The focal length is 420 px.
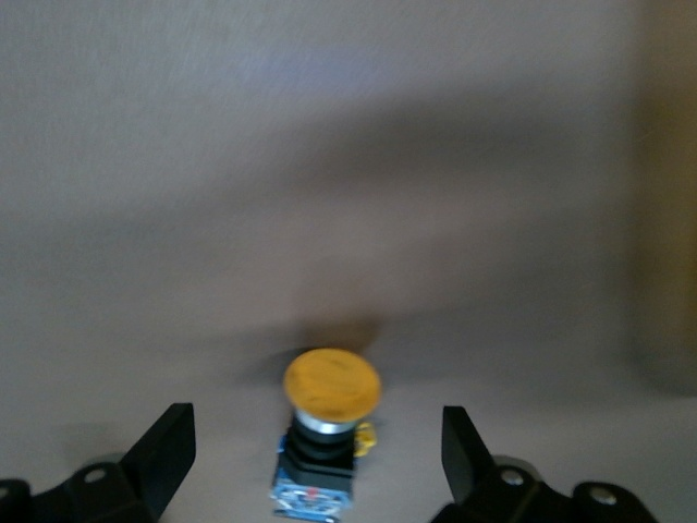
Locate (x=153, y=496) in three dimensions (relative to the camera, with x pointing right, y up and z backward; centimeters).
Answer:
(-5.6, -6.5, -11.7)

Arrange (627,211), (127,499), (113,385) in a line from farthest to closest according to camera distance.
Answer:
(113,385) > (627,211) > (127,499)

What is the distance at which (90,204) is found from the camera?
0.540 feet

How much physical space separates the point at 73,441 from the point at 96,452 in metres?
0.012

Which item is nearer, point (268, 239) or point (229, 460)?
point (268, 239)

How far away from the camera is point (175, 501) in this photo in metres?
0.229

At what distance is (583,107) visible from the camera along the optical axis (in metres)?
0.144

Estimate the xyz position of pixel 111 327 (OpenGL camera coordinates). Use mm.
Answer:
(-107, -29, -187)

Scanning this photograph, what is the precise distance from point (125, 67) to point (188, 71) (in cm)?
2.2

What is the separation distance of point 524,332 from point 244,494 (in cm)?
16.8

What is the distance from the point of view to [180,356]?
19.1cm

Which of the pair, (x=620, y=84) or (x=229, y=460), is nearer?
(x=620, y=84)

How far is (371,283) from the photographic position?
174 millimetres

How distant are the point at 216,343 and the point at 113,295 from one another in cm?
4.8

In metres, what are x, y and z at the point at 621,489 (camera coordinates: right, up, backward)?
(0.064, -0.053, -0.098)

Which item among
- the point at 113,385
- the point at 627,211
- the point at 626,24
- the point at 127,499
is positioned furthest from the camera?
the point at 113,385

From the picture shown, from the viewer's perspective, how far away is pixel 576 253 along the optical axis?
16.5 centimetres

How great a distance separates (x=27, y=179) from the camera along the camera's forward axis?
0.530 ft

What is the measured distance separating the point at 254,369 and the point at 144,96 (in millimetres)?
120

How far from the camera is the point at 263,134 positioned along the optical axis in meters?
0.151

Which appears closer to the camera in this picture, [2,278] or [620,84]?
[620,84]

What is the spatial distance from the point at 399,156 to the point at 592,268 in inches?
3.53

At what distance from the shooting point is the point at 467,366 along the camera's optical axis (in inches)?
7.39
